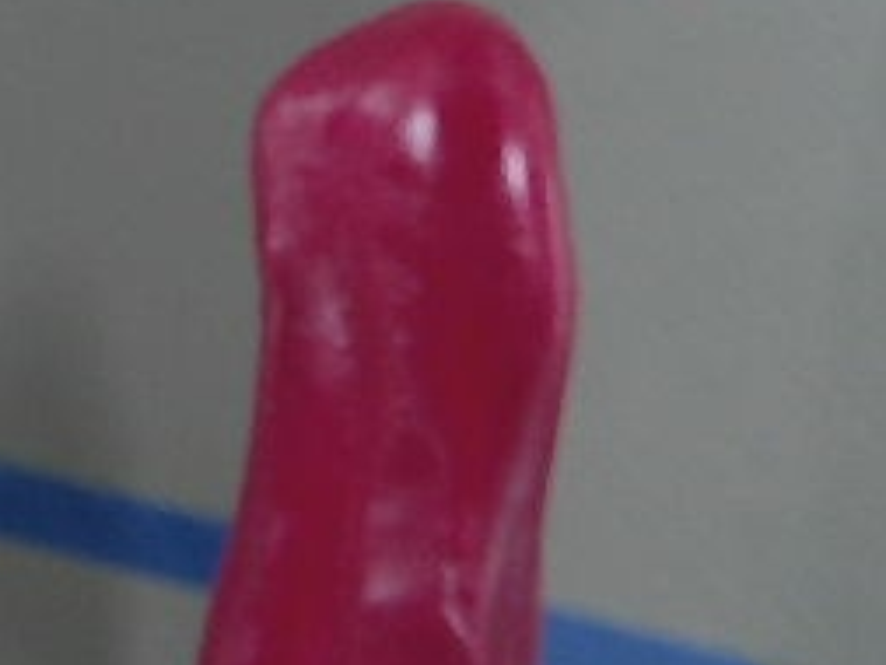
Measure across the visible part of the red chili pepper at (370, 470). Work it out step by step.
Actual span ≈ 2.6 cm
Opposite edges: (249, 461), (542, 485)
Apparent span = √((542 − 249)² + (485 − 461)²) = 294 px
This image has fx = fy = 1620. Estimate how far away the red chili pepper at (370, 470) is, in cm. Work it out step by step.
Depth = focal length × actual span / apparent span = 1620 × 2.6 / 294 = 14.3 cm
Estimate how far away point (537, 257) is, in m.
0.143
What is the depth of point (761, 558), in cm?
21.8
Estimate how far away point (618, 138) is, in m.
0.221
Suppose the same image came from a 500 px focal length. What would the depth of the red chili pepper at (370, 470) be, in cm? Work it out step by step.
Depth = focal length × actual span / apparent span = 500 × 2.6 / 294 = 4.4 cm
